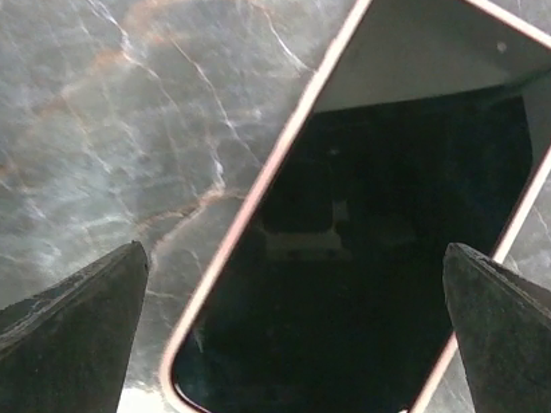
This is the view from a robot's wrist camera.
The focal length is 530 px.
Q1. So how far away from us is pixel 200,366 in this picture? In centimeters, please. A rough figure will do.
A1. 16 centimeters.

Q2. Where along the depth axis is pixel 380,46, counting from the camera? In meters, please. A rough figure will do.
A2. 0.16 meters.

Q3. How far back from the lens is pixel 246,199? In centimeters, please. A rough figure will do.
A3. 17 centimeters.

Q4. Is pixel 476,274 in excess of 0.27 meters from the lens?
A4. Nope.

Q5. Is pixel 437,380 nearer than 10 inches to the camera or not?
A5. Yep.

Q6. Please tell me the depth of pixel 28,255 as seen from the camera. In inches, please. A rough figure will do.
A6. 7 inches.

